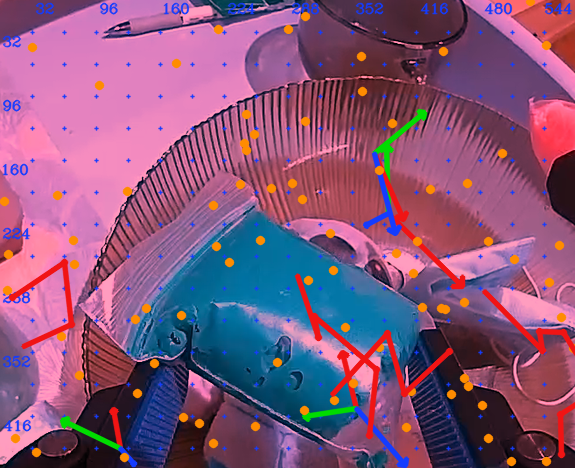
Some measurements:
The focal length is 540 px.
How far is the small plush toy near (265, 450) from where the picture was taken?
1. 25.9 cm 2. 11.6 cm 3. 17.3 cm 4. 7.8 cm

3

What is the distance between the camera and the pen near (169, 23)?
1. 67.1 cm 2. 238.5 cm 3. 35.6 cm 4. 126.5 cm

3

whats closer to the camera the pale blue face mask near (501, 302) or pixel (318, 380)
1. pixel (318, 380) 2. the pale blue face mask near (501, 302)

1

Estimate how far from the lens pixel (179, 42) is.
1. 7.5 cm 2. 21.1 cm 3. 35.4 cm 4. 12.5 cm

3

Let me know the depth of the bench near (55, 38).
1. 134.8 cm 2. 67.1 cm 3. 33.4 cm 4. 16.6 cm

3

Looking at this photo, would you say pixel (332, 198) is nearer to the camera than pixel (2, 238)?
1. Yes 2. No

2

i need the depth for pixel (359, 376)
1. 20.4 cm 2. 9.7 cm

2

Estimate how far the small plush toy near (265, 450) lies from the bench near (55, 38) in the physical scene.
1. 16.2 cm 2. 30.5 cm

2

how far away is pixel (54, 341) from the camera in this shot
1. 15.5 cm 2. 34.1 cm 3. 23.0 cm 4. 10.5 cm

3

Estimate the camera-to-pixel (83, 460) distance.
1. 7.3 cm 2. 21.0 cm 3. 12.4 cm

1

